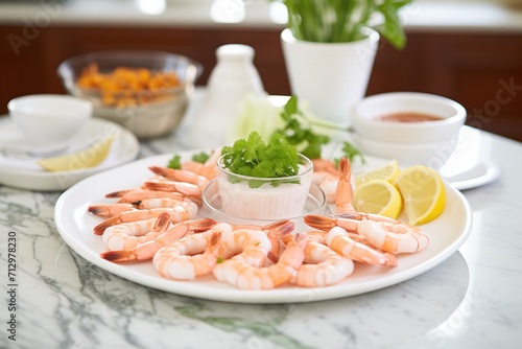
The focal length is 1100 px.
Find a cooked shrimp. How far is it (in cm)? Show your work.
Location: (162, 240)
Edges: (104, 258), (227, 225)
Size in the image = sqrt((227 - 104)^2 + (258 - 225)^2) = 127 px
Real size: about 9.6 cm
Distance = focal length * real size / size in the image = 1100 * 9.6 / 127 = 83.1 cm
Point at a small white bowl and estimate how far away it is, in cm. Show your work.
Location: (407, 129)
Edges: (352, 117), (465, 117)
Size in the image = 465 - 352 = 113 px
Real size: about 10.7 cm
Distance = focal length * real size / size in the image = 1100 * 10.7 / 113 = 104.2 cm
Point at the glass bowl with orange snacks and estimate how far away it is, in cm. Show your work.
Location: (134, 87)
Edges: (57, 73), (190, 97)
Size in the image = sqrt((190 - 57)^2 + (97 - 73)^2) = 135 px
Real size: about 14.0 cm
Distance = focal length * real size / size in the image = 1100 * 14.0 / 135 = 114.1 cm
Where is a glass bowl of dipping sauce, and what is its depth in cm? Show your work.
Location: (221, 215)
Edges: (203, 207), (327, 209)
Size in the image = sqrt((327 - 203)^2 + (209 - 207)^2) = 124 px
Real size: about 10.6 cm
Distance = focal length * real size / size in the image = 1100 * 10.6 / 124 = 94.0 cm
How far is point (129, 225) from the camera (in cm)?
85.6
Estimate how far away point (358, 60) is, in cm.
112.1
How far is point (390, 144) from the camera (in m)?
1.033
